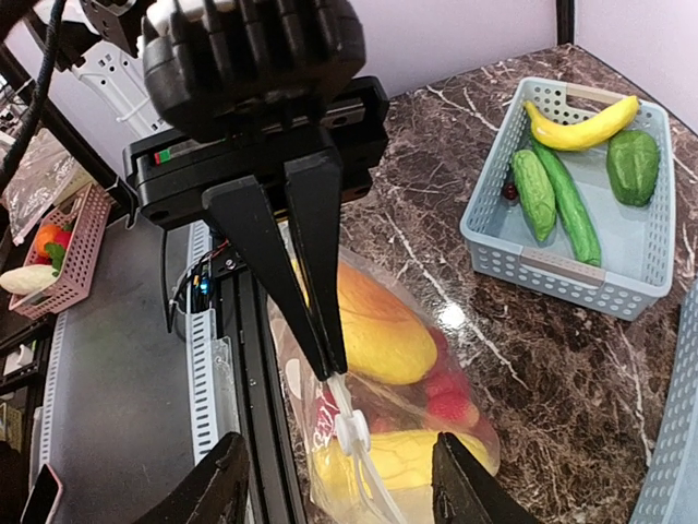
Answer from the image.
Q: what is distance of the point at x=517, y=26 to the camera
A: 58.5 cm.
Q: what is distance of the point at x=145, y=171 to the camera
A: 11.3 cm.
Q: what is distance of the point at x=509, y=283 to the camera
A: 37.5 cm.
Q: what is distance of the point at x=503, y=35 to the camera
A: 59.5 cm.
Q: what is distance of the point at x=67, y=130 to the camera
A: 53.8 cm.
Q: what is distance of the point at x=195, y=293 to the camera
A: 51.7 cm.
